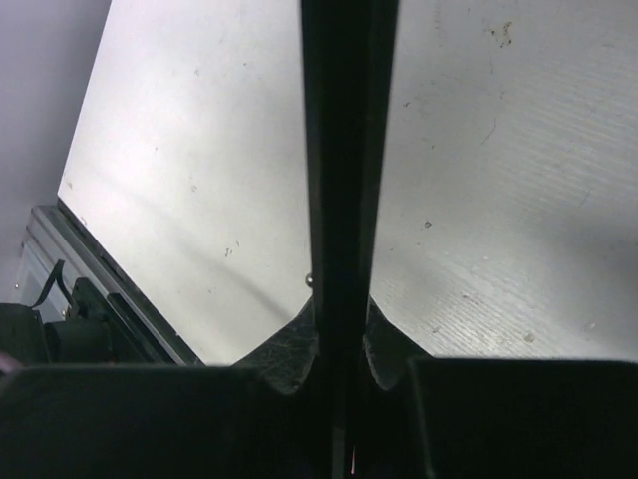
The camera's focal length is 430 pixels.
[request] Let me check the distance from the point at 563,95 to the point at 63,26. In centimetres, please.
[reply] 63.3 cm
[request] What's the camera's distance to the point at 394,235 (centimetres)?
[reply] 30.0 cm
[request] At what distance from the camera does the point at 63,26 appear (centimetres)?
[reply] 59.6 cm
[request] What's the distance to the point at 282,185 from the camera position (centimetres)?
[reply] 36.8 cm
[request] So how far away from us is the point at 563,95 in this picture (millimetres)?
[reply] 236 mm
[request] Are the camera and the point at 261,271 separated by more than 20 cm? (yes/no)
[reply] Yes
